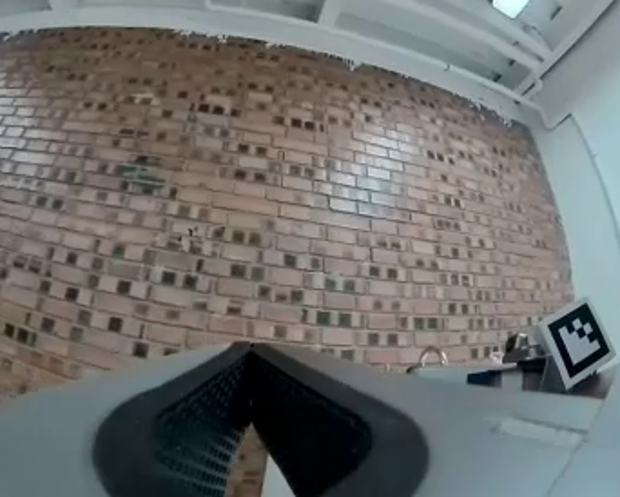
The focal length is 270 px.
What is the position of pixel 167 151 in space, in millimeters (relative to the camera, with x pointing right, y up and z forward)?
(-536, 367, 899)

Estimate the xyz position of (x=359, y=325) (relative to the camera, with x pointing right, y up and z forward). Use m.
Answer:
(0.178, -0.271, 0.983)

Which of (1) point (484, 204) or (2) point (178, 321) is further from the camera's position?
(1) point (484, 204)

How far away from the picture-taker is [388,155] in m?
1.226

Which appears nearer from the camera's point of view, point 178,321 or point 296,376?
point 296,376

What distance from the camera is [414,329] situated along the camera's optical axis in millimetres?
1050

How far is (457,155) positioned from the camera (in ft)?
4.554

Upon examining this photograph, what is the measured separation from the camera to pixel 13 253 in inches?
24.45

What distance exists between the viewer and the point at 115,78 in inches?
34.98

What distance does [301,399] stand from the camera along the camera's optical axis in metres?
0.085

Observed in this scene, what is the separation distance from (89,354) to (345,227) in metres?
0.991

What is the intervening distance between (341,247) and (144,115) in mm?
967

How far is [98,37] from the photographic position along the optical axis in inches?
35.65

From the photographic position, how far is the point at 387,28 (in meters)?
1.540

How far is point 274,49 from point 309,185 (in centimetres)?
82.9

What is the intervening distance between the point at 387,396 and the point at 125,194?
1019 mm

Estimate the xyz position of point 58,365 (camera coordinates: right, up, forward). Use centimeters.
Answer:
(-76.0, -41.4, 62.2)

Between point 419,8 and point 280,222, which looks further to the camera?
point 419,8

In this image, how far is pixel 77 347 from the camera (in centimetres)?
65.8

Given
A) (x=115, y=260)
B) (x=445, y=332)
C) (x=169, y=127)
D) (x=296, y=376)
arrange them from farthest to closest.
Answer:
(x=445, y=332)
(x=169, y=127)
(x=115, y=260)
(x=296, y=376)

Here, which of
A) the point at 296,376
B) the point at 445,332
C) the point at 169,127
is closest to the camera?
the point at 296,376

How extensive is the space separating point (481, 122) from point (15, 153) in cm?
253.3

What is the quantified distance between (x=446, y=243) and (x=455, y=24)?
125.6cm
